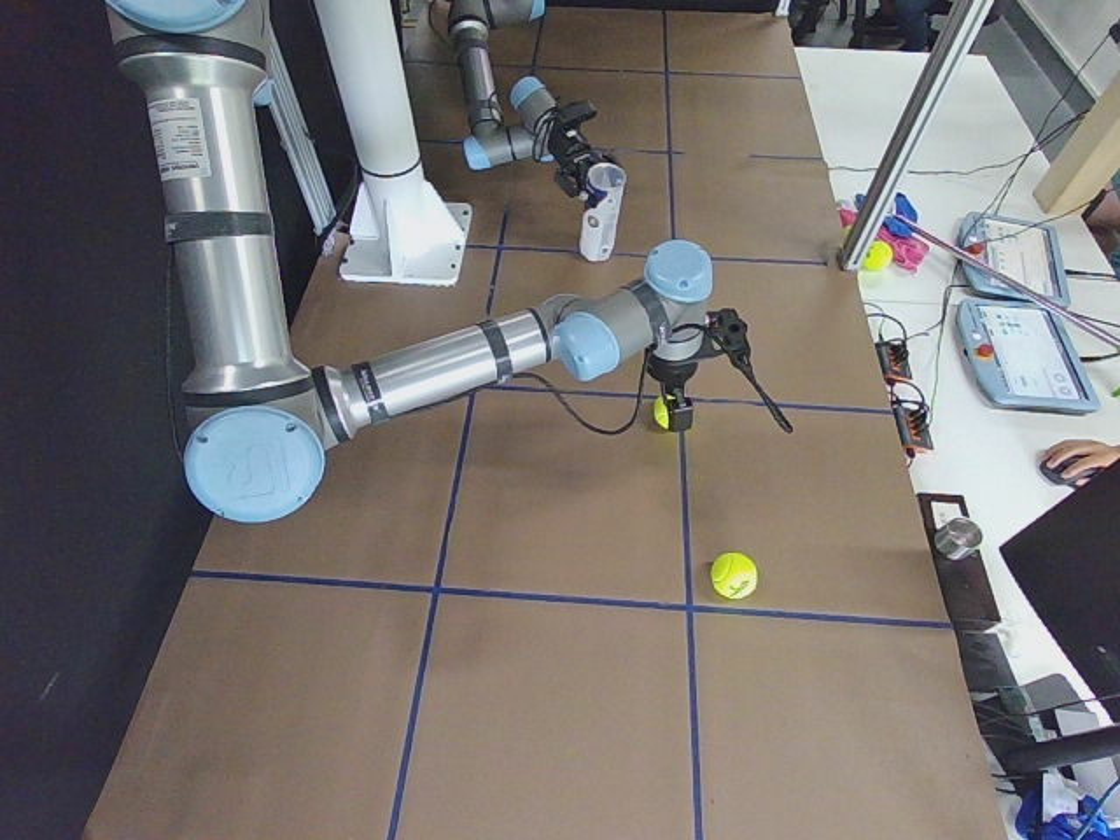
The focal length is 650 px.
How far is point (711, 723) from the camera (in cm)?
91.2
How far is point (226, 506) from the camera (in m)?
0.593
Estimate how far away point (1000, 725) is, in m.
0.991
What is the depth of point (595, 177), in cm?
130.9
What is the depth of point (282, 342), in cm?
61.7
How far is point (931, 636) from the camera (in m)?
0.978
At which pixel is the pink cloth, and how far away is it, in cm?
(910, 252), 160.2 cm
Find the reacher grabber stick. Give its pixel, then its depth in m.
(1094, 324), 1.430 m
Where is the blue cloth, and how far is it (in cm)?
(905, 210), 170.1 cm
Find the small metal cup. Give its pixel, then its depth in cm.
(954, 538), 108.0 cm
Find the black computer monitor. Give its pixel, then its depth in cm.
(1064, 567), 89.7 cm
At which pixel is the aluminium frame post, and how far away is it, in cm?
(881, 196), 128.2 cm
